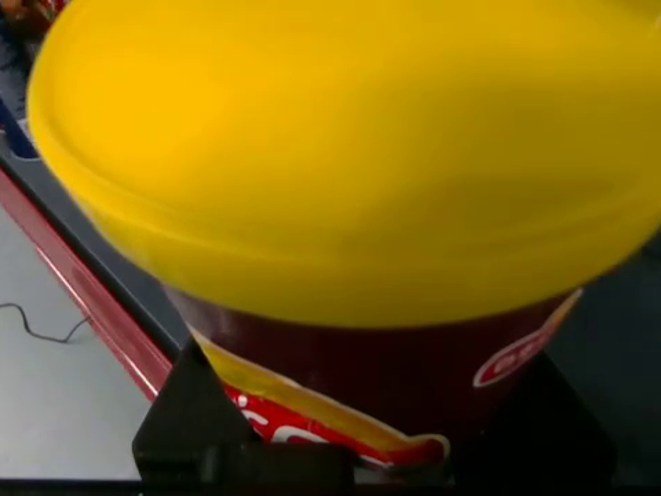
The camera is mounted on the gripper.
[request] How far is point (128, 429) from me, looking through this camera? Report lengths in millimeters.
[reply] 1102 millimeters
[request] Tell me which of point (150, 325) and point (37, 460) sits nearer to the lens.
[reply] point (150, 325)
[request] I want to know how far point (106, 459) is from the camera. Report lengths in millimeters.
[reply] 1067 millimeters
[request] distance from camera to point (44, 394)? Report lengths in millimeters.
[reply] 1173 millimeters
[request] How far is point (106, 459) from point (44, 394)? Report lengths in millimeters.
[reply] 275 millimeters
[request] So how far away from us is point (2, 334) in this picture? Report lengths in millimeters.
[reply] 1287 millimeters
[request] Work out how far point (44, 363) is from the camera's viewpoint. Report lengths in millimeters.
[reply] 1224 millimeters
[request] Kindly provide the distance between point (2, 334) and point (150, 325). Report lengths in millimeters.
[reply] 1306 millimeters
